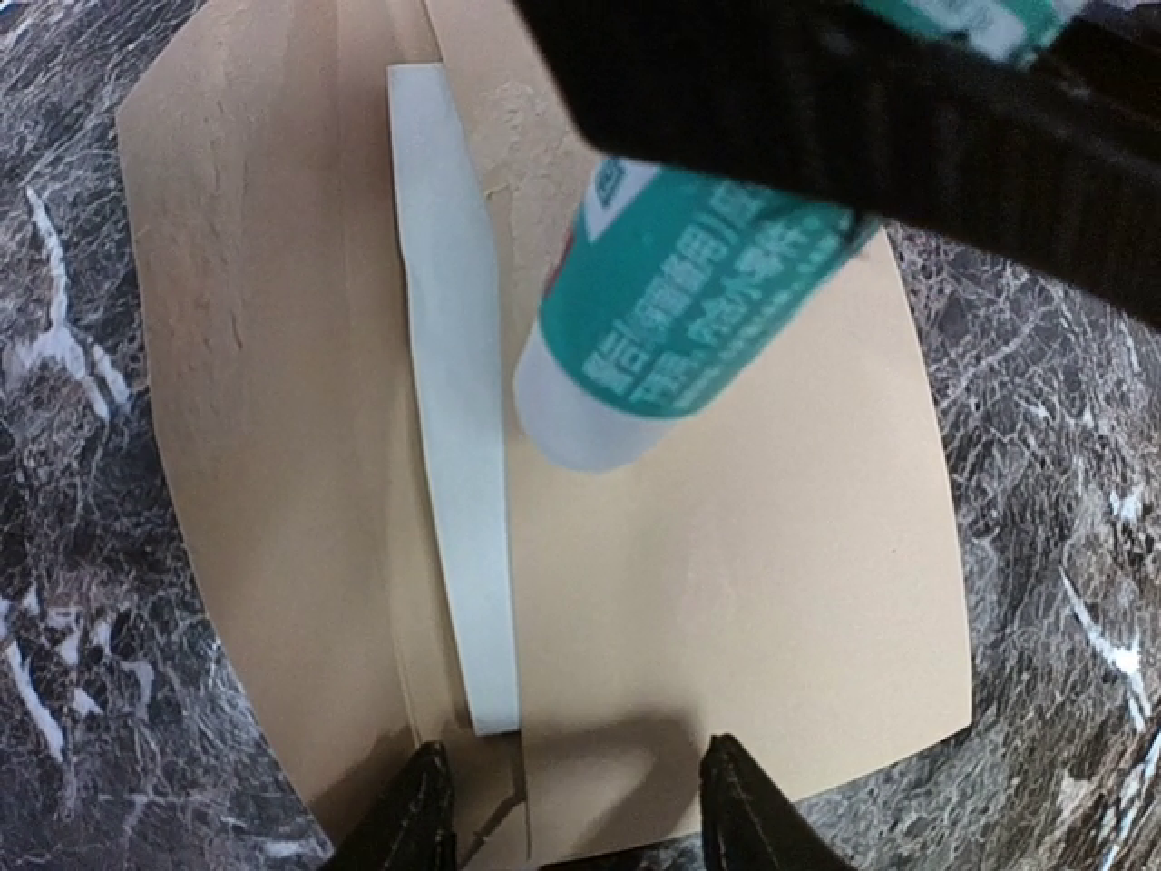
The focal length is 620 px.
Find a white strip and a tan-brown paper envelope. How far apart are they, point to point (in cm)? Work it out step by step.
White strip: pixel (445, 231), depth ≈ 10.8 cm
Tan-brown paper envelope: pixel (755, 581), depth ≈ 10.5 cm
Gap in the image plane ≈ 8.4 cm
Depth gap = 10.8 - 10.5 = 0.3 cm
Distance = √(gap in the image plane² + depth gap²) = √(8.4² + 0.3²) = 8.4 cm
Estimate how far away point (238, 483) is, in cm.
10.0
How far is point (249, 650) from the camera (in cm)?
9.5
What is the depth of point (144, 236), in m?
0.104
